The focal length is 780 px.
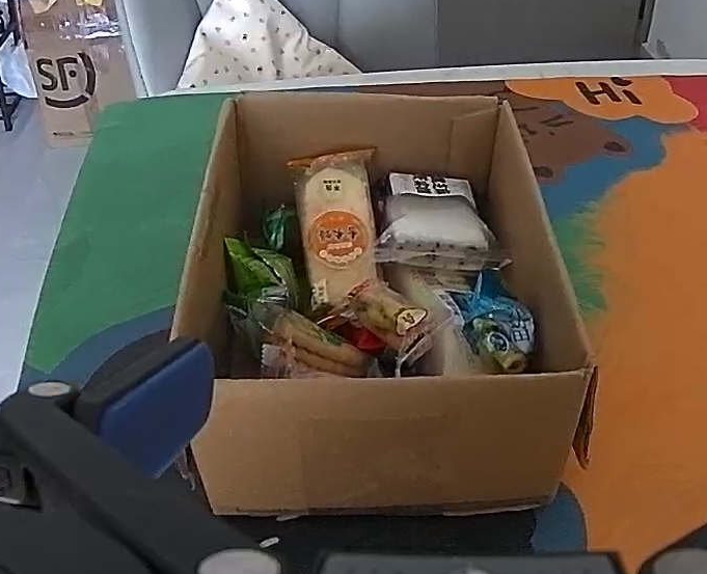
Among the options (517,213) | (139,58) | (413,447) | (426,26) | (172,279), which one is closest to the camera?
(413,447)

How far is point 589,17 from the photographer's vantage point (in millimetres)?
2056

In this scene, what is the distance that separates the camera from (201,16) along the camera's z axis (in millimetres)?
883

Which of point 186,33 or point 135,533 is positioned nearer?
point 135,533

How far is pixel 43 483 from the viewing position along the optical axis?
3.32 inches

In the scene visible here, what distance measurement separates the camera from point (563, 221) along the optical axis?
482 mm

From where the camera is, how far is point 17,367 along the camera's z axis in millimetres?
1345

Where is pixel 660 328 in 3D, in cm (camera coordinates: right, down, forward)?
(16.9, 2.7, 40.8)

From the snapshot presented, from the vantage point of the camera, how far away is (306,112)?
0.41 m

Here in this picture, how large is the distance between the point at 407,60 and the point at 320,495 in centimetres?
83.0

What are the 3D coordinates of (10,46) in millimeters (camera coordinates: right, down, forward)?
(-905, -579, 1794)

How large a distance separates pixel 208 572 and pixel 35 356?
1.200 ft

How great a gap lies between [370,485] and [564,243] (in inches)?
9.05

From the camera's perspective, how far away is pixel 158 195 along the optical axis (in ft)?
1.65

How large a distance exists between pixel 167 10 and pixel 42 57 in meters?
1.01

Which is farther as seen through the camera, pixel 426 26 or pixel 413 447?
pixel 426 26

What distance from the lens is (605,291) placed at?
0.43 m

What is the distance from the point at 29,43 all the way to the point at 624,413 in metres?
1.68

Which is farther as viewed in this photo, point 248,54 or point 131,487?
point 248,54

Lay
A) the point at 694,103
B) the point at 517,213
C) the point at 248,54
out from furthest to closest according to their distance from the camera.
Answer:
the point at 248,54
the point at 694,103
the point at 517,213

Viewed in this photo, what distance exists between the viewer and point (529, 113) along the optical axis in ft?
1.92

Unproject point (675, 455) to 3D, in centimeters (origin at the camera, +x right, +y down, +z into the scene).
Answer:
(15.1, 8.5, 34.4)

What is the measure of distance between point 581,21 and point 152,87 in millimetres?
1611
